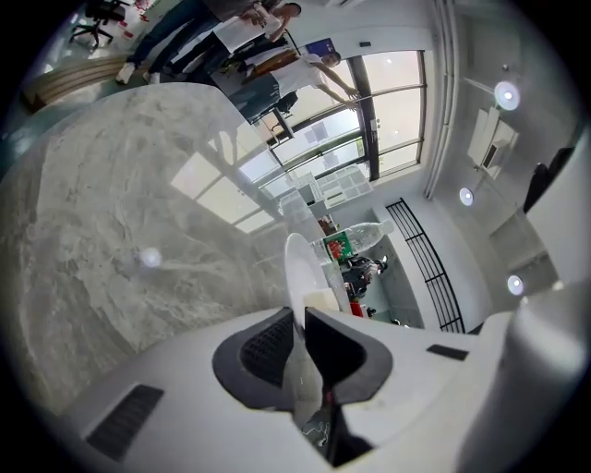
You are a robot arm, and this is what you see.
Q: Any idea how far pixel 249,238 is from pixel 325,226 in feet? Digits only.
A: 13.8
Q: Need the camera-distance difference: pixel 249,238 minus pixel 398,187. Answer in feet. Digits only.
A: -12.7
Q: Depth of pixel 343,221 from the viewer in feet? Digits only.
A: 16.8
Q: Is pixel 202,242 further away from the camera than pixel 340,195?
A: no
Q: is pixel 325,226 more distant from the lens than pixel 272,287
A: yes
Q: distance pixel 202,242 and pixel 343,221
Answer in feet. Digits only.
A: 17.6
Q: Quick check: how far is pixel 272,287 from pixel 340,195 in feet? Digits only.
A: 10.9
